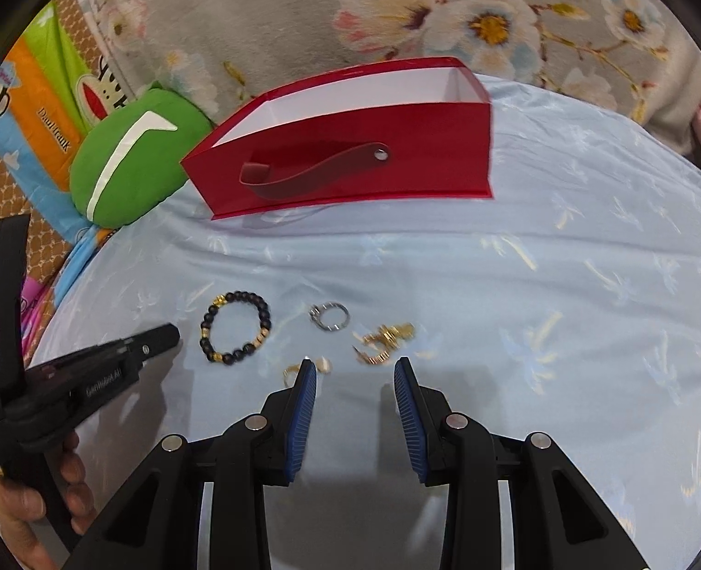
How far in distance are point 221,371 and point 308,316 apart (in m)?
0.070

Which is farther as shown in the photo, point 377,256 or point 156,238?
point 156,238

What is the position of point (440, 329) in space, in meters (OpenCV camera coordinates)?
(0.052, 0.025, 0.156)

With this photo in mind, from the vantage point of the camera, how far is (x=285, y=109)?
1.389 feet

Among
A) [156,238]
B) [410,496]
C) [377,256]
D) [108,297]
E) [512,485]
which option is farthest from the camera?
[156,238]

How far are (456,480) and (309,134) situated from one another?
252 mm

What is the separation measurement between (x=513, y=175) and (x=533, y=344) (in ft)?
0.657

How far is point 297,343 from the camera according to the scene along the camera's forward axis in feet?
0.564

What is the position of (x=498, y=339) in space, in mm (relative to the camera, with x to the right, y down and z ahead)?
(83, 30, 142)

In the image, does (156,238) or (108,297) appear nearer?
(108,297)

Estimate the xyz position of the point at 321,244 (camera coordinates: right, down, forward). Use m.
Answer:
(-0.024, -0.033, 0.232)

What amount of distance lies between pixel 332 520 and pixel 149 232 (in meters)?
0.469

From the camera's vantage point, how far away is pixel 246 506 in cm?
4.4

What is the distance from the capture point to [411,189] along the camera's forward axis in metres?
0.250

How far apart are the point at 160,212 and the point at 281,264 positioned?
0.370 metres

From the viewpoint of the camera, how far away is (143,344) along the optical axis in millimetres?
132

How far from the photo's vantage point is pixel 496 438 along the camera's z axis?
67 mm

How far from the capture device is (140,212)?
1.502 feet

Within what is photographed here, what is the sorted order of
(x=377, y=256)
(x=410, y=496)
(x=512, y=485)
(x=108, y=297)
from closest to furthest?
(x=512, y=485) → (x=410, y=496) → (x=377, y=256) → (x=108, y=297)

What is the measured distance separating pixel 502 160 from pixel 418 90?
0.192m

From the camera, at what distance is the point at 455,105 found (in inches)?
6.86

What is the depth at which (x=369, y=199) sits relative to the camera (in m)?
0.264

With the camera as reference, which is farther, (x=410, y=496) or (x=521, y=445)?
(x=410, y=496)
